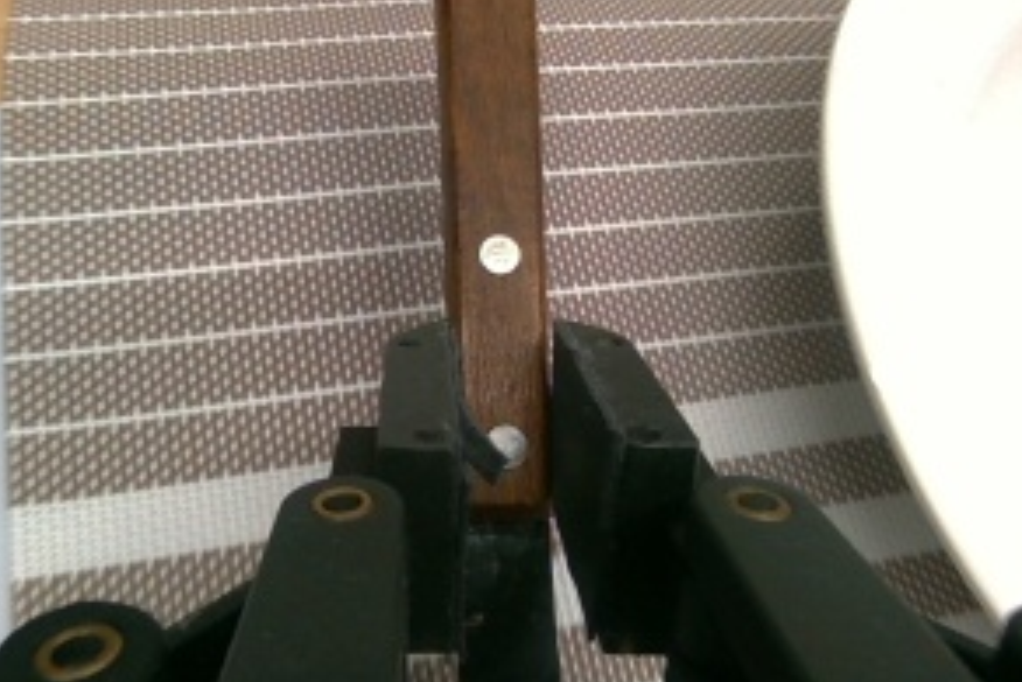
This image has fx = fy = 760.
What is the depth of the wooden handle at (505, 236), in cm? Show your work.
Actual size ≈ 1.2 cm
Edge pixels: (447, 239), (542, 235)
Apparent size = √((542 − 447)² + (239 − 235)²) = 95 px
Distance = focal length × actual size / apparent size = 760 × 1.2 / 95 = 9.6 cm
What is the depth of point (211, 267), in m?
0.14
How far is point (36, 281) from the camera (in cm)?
13.2
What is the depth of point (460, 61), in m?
0.10
